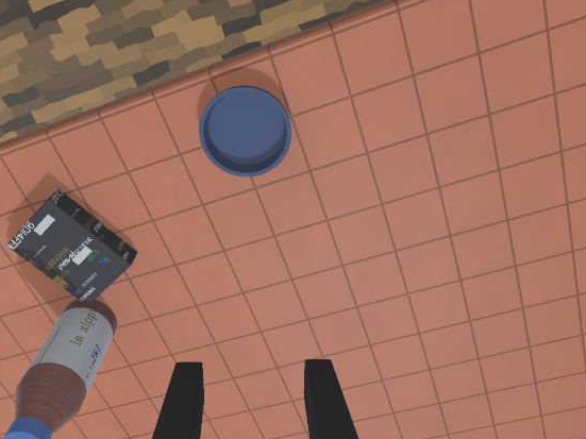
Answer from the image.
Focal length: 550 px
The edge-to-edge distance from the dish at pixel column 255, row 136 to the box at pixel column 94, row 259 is 0.113 m.
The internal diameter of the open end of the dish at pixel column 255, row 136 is 0.062 m.
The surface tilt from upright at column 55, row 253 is 90°.
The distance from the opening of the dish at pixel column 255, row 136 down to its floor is 0.012 m.
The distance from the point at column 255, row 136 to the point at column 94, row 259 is 0.169 m.
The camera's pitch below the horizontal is 63°.
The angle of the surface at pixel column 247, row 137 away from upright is 90°.
